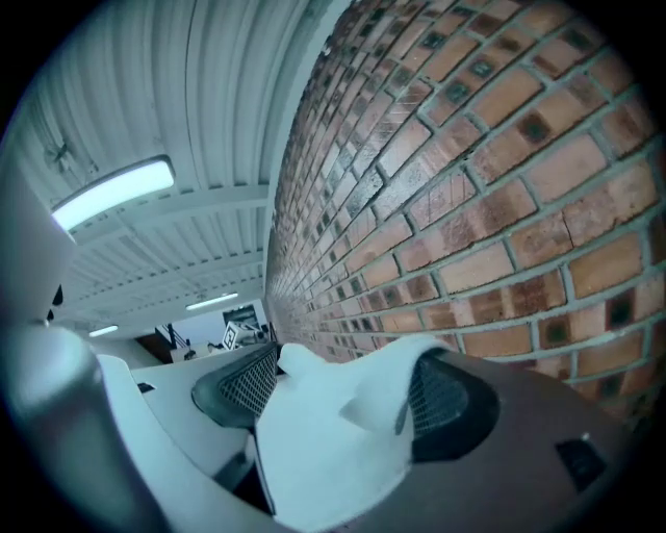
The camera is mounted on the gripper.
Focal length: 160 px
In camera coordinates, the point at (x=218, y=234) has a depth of 1.76 m.
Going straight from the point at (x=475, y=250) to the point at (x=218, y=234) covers 2.39 m.
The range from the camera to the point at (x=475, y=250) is 0.18 m.
